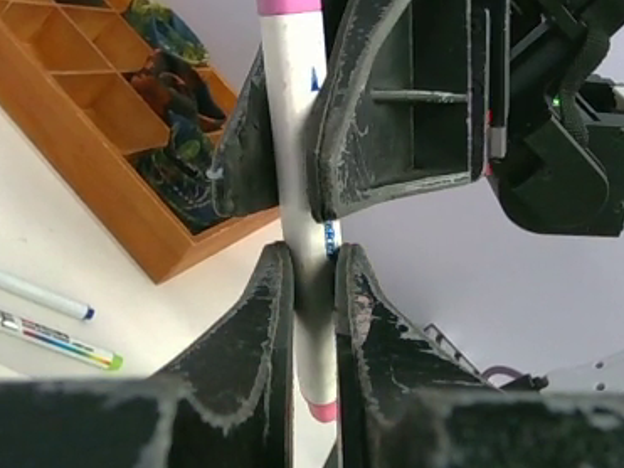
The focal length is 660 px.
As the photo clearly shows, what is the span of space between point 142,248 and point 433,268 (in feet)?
1.224

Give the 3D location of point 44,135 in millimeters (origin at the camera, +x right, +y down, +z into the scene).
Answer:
(-202, -75, 494)

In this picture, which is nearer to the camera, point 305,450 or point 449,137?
point 449,137

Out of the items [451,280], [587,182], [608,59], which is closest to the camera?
[587,182]

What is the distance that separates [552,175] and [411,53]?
0.121 m

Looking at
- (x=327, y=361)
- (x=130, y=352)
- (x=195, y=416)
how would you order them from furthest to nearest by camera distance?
(x=130, y=352)
(x=327, y=361)
(x=195, y=416)

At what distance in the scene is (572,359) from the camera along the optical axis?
734mm

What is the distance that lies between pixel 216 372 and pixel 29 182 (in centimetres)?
43.5

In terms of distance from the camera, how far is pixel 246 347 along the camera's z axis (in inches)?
3.61

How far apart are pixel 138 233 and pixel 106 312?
0.070 m

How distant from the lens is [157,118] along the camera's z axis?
1.817 feet

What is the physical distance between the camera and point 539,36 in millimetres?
258

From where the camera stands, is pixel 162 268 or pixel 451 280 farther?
pixel 451 280

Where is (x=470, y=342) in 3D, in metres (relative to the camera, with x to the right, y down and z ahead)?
(0.183, 0.124, 0.768)

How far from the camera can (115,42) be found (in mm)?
624

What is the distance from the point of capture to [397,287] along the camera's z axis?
0.772 metres

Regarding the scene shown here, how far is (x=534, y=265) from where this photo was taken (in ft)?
2.351

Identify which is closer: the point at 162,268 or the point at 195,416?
the point at 195,416

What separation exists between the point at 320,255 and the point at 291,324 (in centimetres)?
2.8

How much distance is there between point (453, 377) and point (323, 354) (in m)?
0.068

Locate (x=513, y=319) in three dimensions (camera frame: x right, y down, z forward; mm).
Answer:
(227, 95, 742)

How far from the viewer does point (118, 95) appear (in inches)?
21.92

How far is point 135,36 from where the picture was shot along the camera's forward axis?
0.634 meters
